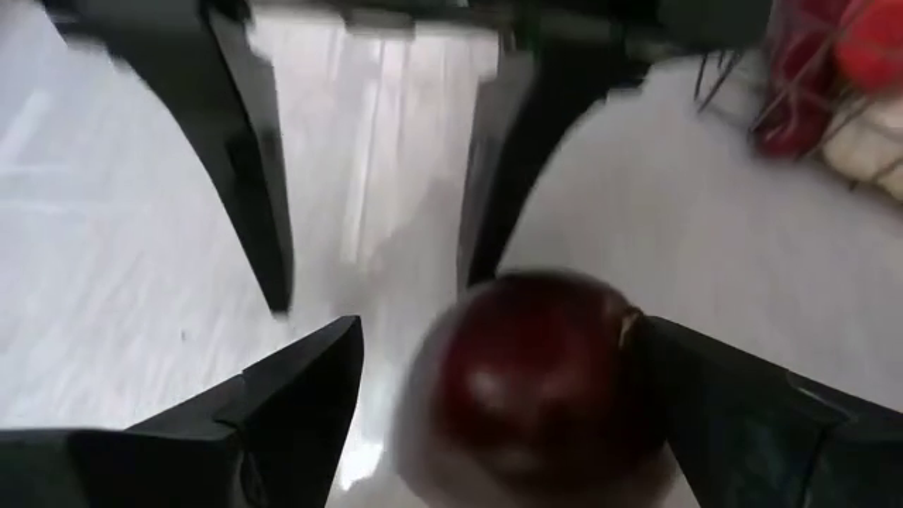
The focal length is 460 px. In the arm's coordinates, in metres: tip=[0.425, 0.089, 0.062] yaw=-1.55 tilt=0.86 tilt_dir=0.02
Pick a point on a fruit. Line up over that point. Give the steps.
Fruit: pixel (536, 381)
Going straight down, the gripper lands at: (498, 337)
Gap right in the image ≈ 0.006 m
Gap up in the image ≈ -0.013 m
Image right, in the arm's axes = (cos(yaw), sin(yaw)) = (cos(-1.55), sin(-1.55)) = (0.021, -1.000)
Image up, in the arm's axes = (-sin(yaw), cos(yaw)) = (1.000, 0.021)
Move = gap right · image right + gap up · image up = 0.006 · (0.021, -1.000) + (-0.013) · (1.000, 0.021) = (-0.013, -0.006) m
Target = tip + move = (0.425, 0.089) + (-0.013, -0.006) = (0.412, 0.083) m
Distance to move = √((-0.013)² + (-0.006)²) = 0.014 m
Already lined up (within 0.02 m)? 0.014 < 0.02, so yes
